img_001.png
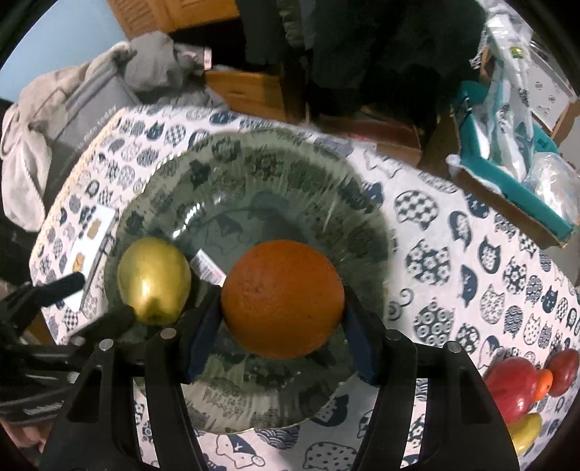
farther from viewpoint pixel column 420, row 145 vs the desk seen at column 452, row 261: pixel column 420, row 145
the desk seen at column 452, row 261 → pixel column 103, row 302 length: 36.9 cm
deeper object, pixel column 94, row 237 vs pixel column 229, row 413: pixel column 94, row 237
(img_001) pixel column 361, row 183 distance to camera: 19.3 cm
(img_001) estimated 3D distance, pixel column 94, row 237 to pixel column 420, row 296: 38.0 cm
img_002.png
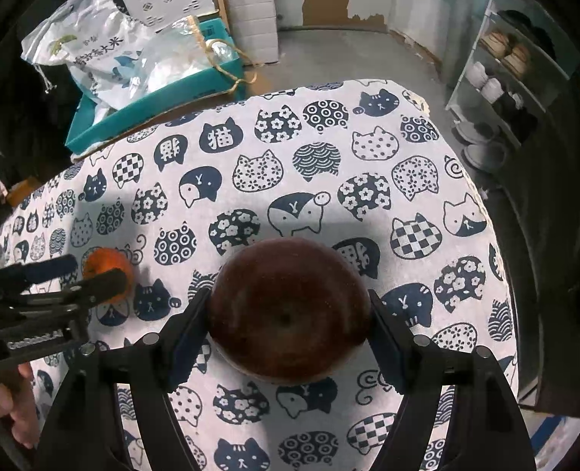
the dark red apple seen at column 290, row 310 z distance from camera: 8.6 cm
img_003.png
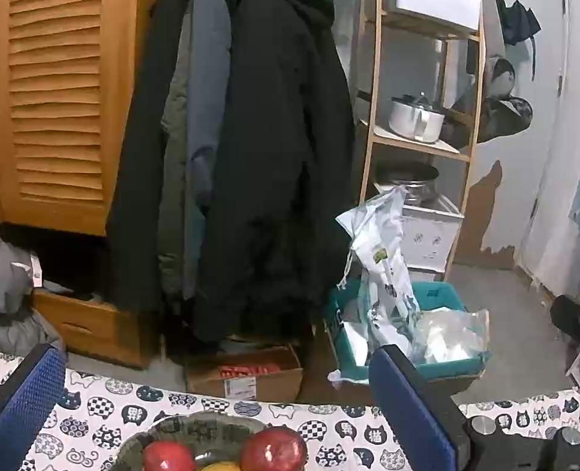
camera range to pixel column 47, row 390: 8.2 cm
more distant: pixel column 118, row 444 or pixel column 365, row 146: pixel column 365, row 146
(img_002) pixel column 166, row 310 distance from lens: 16.1 cm
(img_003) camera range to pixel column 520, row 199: 175.8 cm
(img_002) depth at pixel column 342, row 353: 8.7 cm
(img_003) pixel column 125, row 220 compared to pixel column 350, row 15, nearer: pixel column 125, row 220
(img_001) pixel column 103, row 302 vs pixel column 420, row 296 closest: pixel column 420, row 296
